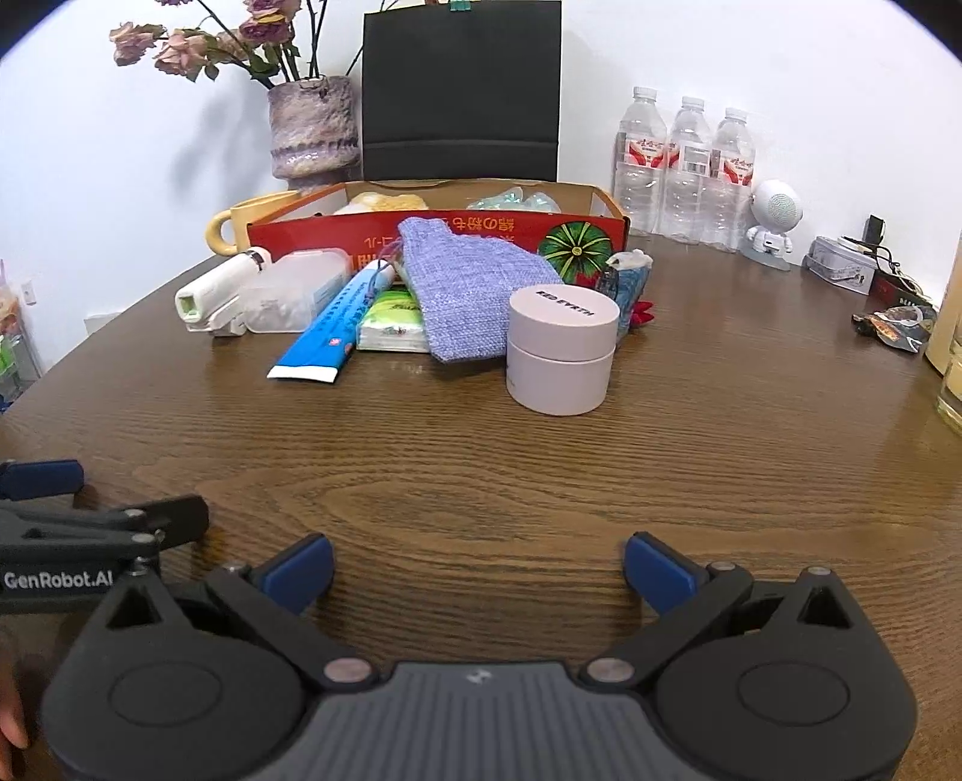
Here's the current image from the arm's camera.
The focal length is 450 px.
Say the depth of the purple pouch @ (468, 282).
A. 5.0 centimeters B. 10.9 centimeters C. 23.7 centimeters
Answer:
C
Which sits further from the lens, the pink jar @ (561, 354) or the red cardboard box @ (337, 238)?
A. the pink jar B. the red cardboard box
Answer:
B
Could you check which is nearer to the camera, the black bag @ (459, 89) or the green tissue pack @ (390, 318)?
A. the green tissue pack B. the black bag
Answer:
A
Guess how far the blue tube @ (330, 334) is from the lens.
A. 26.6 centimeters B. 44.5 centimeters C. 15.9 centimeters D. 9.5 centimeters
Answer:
A
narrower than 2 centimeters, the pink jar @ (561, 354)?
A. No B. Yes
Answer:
A
